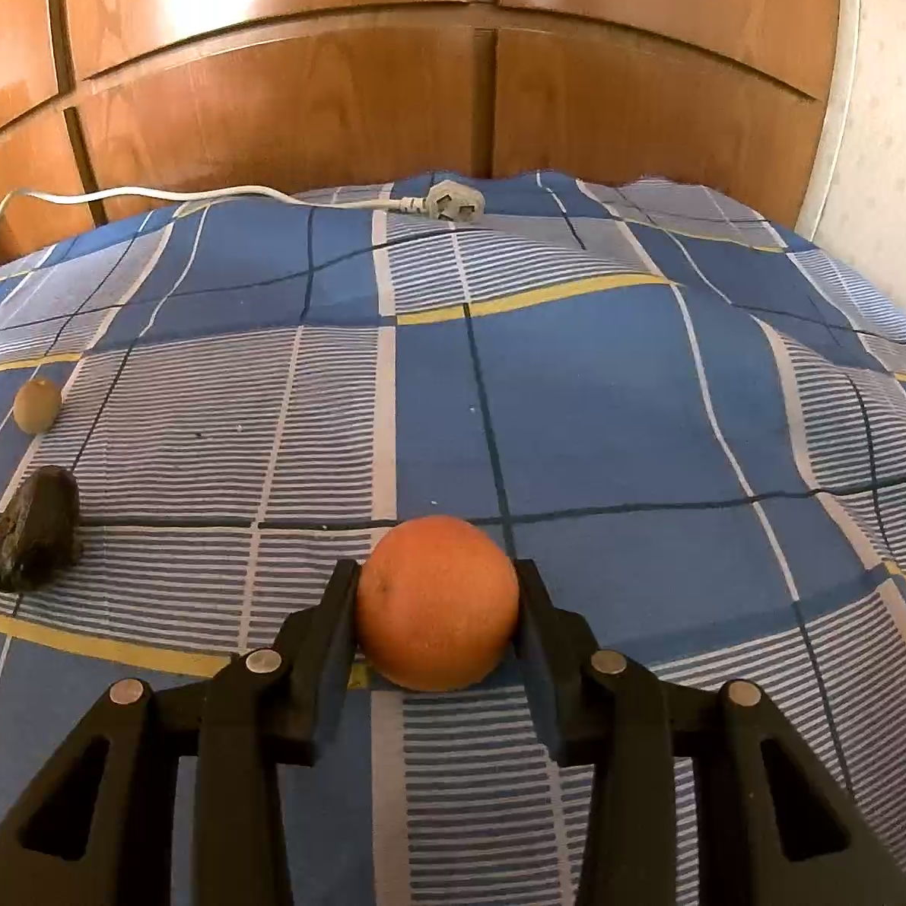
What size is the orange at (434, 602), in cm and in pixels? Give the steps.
Real span ≈ 3.5 cm
Edges: (356, 599), (517, 606)
Span in pixels = √((517 - 356)² + (606 - 599)²) = 161 px
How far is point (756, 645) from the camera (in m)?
0.106
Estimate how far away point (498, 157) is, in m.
0.355
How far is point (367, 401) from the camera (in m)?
0.174
